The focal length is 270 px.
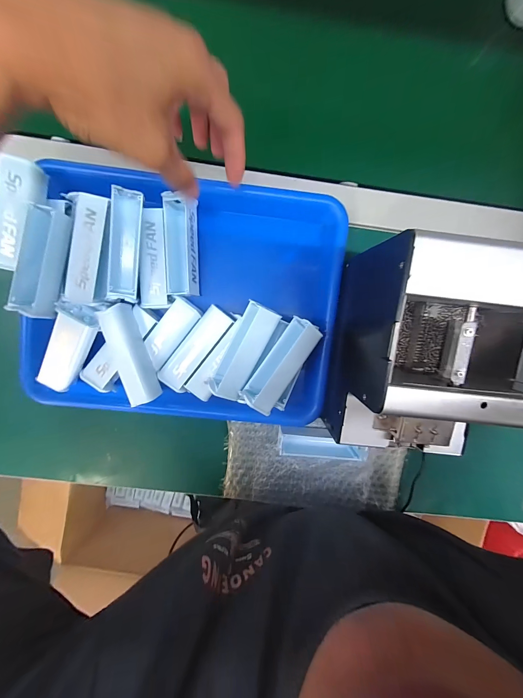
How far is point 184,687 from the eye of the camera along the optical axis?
145 mm

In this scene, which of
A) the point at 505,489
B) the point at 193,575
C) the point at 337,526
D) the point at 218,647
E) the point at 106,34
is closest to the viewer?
the point at 106,34

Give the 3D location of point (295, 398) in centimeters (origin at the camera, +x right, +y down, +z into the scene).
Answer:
(4.1, 5.9, 31.7)

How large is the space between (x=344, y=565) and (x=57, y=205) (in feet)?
1.38

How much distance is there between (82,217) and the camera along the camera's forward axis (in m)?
0.25

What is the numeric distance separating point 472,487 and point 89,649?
0.42 metres

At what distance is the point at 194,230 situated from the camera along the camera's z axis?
281 mm

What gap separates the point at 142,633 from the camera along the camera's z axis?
0.511ft

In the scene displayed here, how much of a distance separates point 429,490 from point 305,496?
0.18 meters

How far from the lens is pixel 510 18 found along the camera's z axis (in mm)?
292

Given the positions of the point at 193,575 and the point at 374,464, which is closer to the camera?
the point at 193,575

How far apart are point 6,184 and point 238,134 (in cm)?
21.5

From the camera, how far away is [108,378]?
29.4 centimetres

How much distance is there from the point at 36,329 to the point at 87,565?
810 mm

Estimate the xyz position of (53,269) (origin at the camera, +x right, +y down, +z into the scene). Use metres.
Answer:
(-0.200, -0.076, 0.256)

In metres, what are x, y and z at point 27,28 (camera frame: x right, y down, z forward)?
(-0.095, -0.130, 0.107)

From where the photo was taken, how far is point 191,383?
29.6 cm

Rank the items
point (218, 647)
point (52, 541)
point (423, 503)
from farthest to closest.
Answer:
point (52, 541), point (423, 503), point (218, 647)

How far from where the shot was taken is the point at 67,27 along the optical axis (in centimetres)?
11.4

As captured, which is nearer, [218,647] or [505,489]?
[218,647]

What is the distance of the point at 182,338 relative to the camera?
0.29 metres

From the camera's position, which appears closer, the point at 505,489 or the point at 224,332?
the point at 224,332

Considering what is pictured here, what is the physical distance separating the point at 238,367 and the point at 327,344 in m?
0.10
